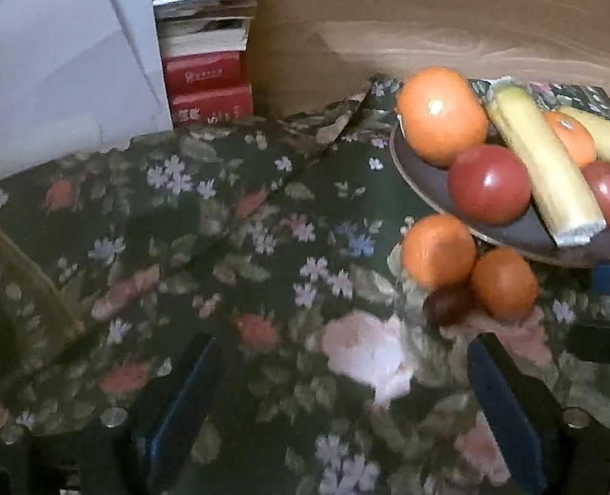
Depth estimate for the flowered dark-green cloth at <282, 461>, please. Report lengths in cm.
About 12.0cm from the camera.
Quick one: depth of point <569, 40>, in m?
Looks like 0.371m.
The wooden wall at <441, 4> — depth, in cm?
The depth is 33.4cm.
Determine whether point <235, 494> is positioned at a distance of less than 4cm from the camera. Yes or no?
no
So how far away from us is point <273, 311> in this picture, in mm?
It's 181mm away.
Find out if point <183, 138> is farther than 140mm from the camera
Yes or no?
yes
